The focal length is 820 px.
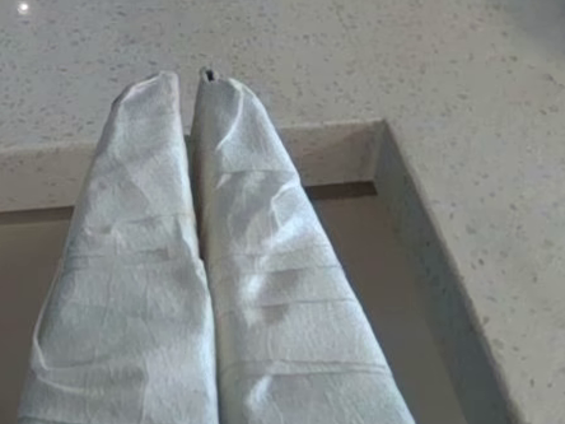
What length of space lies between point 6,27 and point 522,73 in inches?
9.17

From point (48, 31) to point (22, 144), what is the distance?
0.078 meters

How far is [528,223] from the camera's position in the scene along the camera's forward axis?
0.325 m

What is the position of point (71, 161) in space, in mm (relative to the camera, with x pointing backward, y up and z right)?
(-328, 21, -86)

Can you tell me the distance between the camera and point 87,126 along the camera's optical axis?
1.093ft

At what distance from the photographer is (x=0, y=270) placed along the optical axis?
1.189 ft

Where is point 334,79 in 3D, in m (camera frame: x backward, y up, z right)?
(-0.366, 0.058, 0.021)

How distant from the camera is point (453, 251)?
1.024ft

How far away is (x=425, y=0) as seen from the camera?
0.409 metres

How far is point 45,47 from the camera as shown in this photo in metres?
0.364

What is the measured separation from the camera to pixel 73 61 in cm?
36.0

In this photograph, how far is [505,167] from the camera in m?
0.342

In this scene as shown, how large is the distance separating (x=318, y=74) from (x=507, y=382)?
0.152 metres

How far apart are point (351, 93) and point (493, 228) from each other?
83 millimetres

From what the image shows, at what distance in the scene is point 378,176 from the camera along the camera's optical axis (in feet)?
1.179

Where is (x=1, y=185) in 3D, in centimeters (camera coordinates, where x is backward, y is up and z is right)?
(-32.5, 1.1, -11.5)
